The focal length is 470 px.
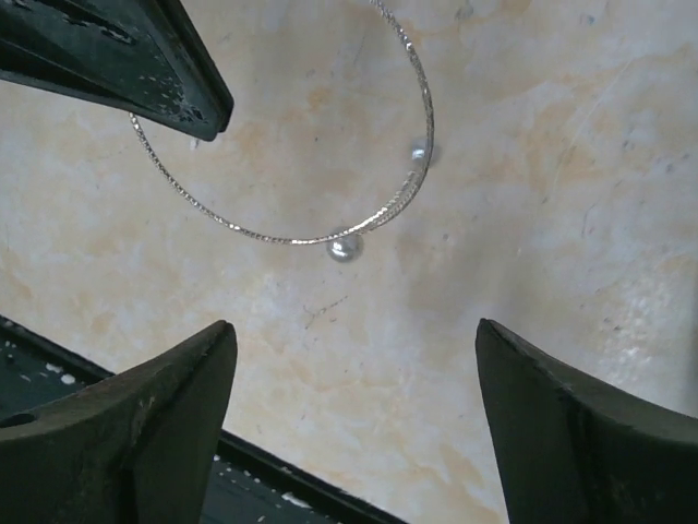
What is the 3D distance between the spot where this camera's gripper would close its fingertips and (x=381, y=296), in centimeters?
10.8

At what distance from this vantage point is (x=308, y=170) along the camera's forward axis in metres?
0.267

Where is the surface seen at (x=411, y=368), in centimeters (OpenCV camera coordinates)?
(3.4, 5.7, 25.1)

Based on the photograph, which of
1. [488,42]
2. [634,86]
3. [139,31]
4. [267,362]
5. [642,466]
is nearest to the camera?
[642,466]

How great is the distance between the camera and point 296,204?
0.271 meters

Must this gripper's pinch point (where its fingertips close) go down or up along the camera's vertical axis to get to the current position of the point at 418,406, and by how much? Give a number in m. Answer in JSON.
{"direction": "down", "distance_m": 0.056}

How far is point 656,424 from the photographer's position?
6.9cm

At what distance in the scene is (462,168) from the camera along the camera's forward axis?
23.6cm

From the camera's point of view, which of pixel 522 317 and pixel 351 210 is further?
pixel 351 210

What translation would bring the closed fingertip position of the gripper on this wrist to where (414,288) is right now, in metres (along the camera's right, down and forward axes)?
(0.033, -0.007, 0.099)

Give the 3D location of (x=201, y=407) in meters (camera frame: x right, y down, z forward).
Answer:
(-0.036, 0.036, 0.117)

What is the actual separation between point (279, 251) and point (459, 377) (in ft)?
0.402

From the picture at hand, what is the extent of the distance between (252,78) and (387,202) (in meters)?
0.111

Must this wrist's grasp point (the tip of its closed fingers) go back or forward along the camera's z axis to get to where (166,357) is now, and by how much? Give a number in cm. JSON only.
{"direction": "back", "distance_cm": 3.9}

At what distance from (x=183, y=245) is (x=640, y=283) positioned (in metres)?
0.256

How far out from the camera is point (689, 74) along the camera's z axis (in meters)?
0.199

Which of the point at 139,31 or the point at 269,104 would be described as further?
the point at 269,104

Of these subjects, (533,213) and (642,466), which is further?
(533,213)

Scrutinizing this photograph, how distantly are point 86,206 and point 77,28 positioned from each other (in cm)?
22.0

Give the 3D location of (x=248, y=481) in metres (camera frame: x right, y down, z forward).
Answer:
(-0.062, 0.135, 0.291)

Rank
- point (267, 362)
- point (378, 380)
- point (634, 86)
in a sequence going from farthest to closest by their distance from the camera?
point (267, 362), point (378, 380), point (634, 86)

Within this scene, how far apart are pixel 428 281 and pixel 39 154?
0.291m

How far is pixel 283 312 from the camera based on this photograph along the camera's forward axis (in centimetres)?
27.8

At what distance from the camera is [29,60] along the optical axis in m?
0.142

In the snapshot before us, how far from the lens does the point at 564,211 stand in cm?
22.0

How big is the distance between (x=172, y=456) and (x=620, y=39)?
9.44 inches

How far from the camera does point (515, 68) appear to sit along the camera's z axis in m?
0.225
